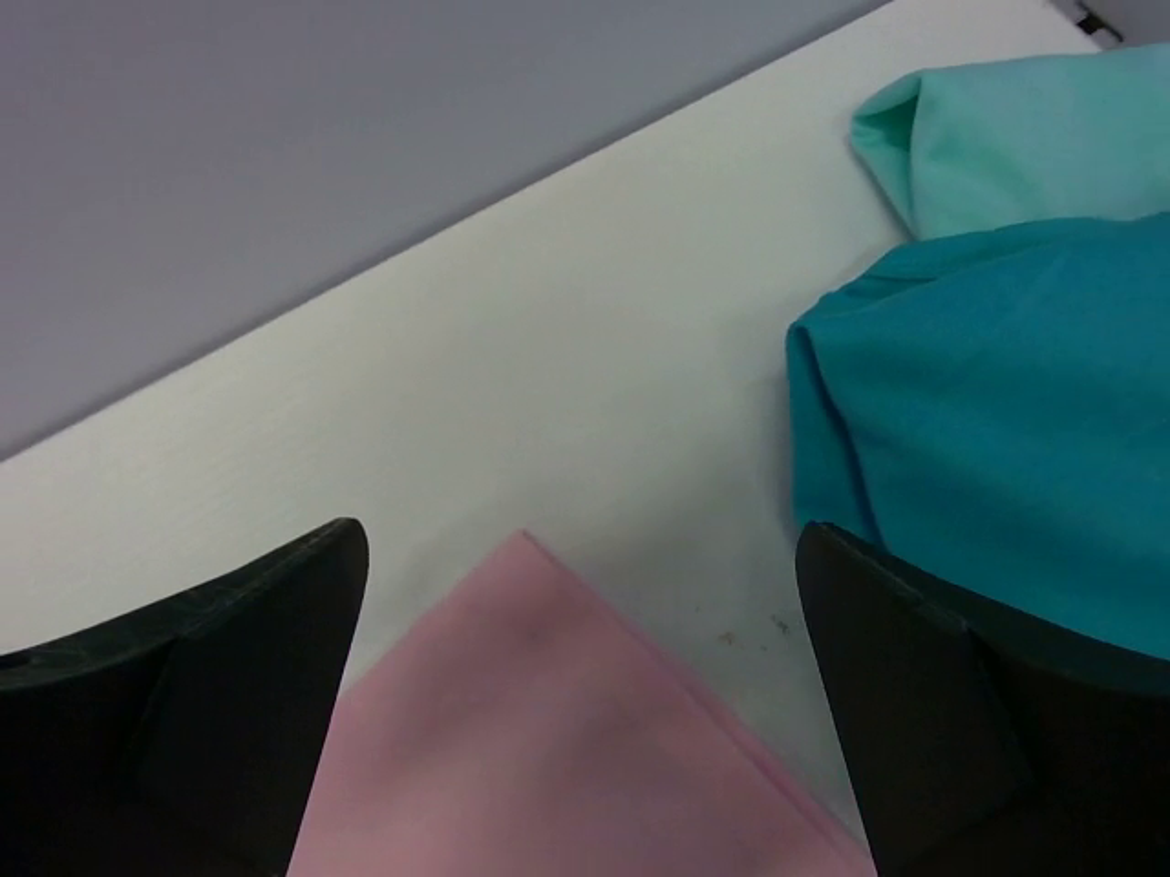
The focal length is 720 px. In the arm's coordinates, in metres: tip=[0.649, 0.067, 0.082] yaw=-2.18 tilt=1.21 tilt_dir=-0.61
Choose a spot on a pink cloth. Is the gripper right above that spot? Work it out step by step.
Pink cloth: at (521, 740)
Going straight down, the gripper lands at: (571, 577)
Gap right in the image ≈ -0.013 m
Gap up in the image ≈ -0.046 m
Image right, in the arm's axes = (cos(yaw), sin(yaw)) = (cos(-2.18), sin(-2.18)) = (-0.572, -0.820)
Image up, in the arm's axes = (-sin(yaw), cos(yaw)) = (0.820, -0.572)
Move = gap right × image right + gap up × image up = -0.013 × (-0.572, -0.820) + (-0.046) × (0.820, -0.572) = (-0.030, 0.037) m
New position = tip + move = (0.649, 0.067) + (-0.030, 0.037) = (0.619, 0.104) m
Length of the move = √((-0.030)² + 0.037²) = 0.048 m
Lined up (within 0.02 m)? 0.048 ≥ 0.02, so no
